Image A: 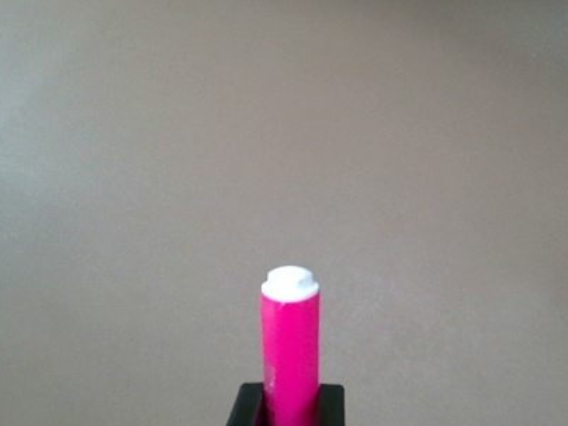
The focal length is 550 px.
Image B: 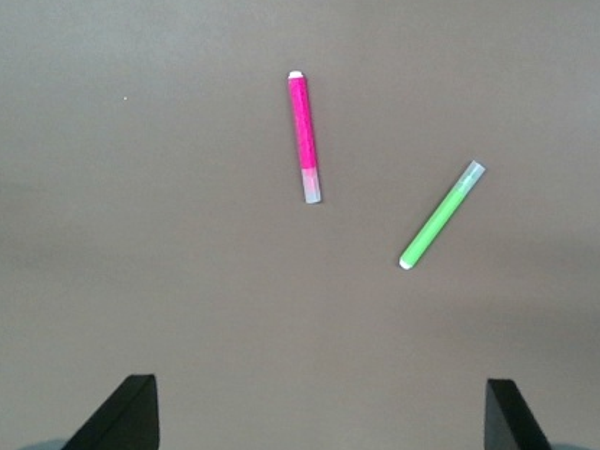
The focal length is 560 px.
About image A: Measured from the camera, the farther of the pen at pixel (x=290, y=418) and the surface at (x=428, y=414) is the surface at (x=428, y=414).
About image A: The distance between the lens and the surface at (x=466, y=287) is 34 cm.
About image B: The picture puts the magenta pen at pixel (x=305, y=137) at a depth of 56 cm.
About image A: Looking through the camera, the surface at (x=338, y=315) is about 35 cm away.
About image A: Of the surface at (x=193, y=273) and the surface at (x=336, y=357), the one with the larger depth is the surface at (x=193, y=273).
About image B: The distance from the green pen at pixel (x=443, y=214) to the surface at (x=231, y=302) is 24 cm.
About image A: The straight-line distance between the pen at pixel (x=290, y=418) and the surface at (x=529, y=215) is 27 cm.
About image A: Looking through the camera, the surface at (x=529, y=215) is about 35 cm away.
